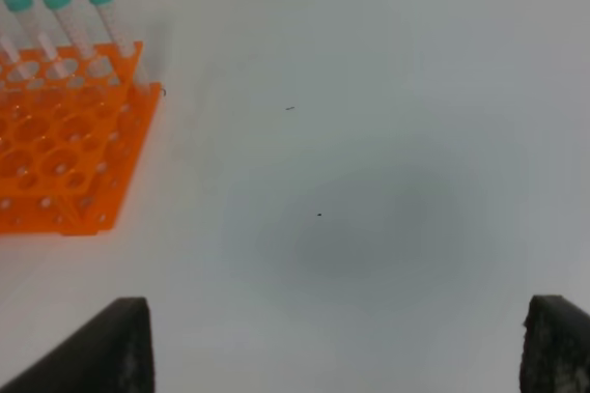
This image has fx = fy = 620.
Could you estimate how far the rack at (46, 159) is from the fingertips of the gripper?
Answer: about 404 mm
